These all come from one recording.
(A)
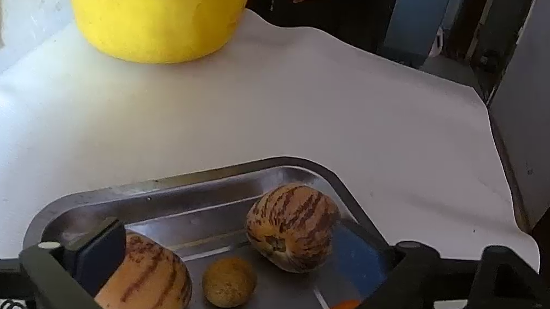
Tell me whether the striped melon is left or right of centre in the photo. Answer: left
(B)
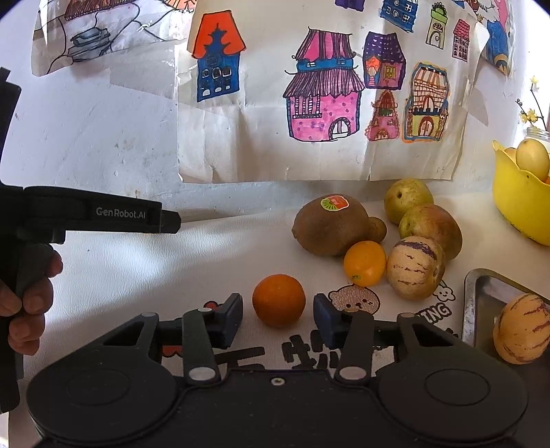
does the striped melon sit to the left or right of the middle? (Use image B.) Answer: right
